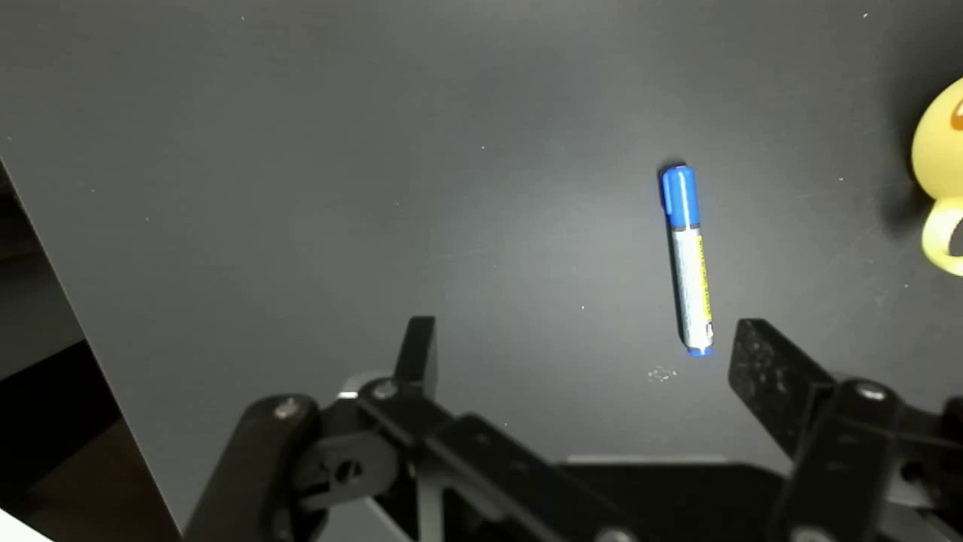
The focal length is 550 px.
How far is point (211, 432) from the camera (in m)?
0.450
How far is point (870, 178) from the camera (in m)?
0.352
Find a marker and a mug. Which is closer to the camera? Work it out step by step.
Marker: at (688, 264), depth: about 36.5 cm
Mug: at (940, 143), depth: about 31.7 cm
Compare the depths: 31.7 < 36.5
Closer: mug
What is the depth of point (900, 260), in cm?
36.6
